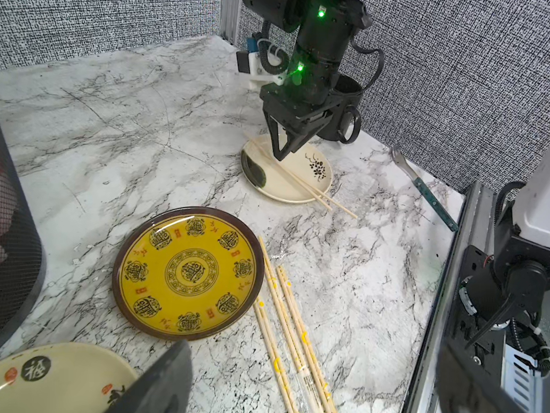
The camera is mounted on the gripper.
Would lifting the cream plate located at (36, 398) straight up in the picture leave it on the left side of the image?
yes
Would turning the camera right reduce the error in centring the yellow plate located at (189, 265)?
no
If each half of the frame held a separate inventory, which half's inventory, left or right, would contain the yellow plate located at (189, 265)?
left
